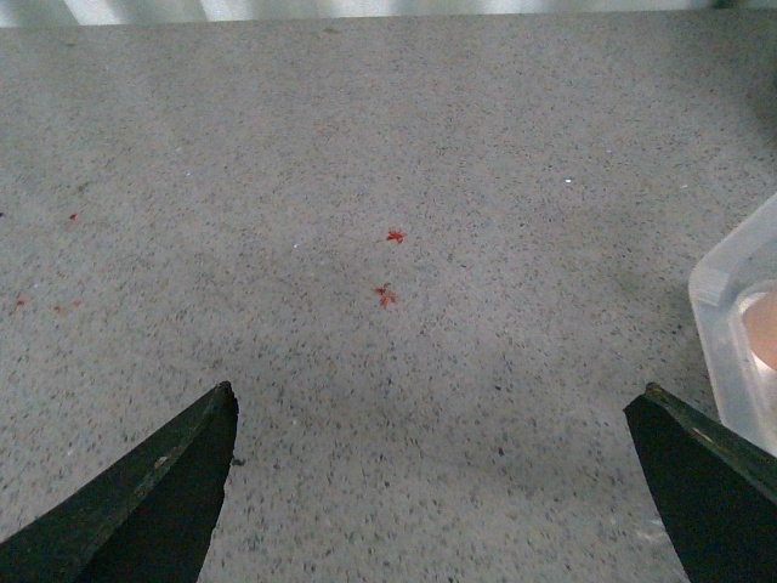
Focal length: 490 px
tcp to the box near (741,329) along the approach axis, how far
10.6 cm
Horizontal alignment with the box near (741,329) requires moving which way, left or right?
Right
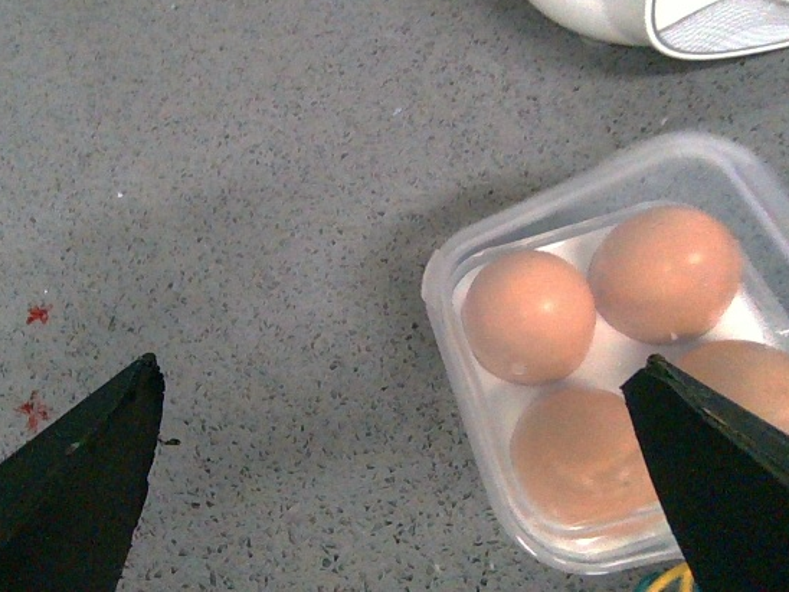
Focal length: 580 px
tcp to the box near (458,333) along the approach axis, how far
7.6 cm
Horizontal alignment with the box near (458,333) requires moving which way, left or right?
Right
